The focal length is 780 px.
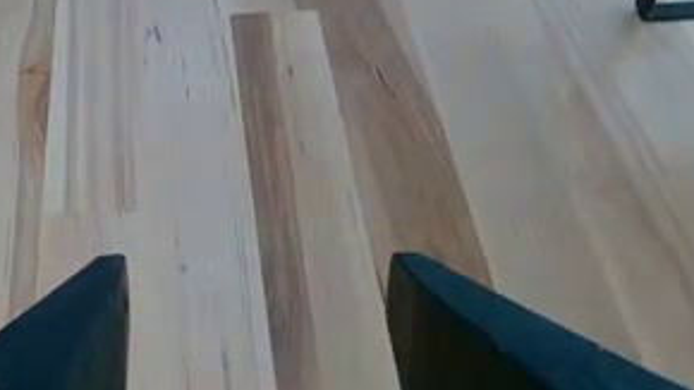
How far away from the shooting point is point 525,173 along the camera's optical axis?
13.69 inches

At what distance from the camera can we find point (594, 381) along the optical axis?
74mm

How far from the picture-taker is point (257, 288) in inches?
11.75

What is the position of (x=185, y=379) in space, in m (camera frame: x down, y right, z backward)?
(0.066, -0.058, -0.274)

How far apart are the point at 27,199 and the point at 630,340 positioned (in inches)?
9.38

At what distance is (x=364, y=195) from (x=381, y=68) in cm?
7.4

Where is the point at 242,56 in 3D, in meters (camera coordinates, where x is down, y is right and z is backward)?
(-0.066, -0.050, -0.367)

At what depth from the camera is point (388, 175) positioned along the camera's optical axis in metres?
0.338

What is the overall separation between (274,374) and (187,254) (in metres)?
0.058

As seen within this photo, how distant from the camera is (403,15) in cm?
39.6

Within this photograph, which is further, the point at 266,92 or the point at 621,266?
the point at 266,92

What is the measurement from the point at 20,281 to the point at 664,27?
1.077 feet

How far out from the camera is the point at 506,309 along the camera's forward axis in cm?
9.1

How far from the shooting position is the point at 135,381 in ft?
0.887

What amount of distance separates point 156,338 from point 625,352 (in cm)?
17.0

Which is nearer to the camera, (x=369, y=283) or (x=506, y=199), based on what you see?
(x=369, y=283)

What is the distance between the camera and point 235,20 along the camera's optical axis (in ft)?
1.248

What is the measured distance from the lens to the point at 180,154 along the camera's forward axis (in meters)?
0.329

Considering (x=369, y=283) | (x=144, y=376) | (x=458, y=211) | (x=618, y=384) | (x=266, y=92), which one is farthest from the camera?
(x=266, y=92)

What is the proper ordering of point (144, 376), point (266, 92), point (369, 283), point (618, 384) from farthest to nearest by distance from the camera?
point (266, 92) > point (369, 283) > point (144, 376) > point (618, 384)

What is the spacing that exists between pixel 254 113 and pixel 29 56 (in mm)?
114

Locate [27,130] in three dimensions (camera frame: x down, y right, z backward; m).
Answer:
(-0.028, -0.142, -0.325)
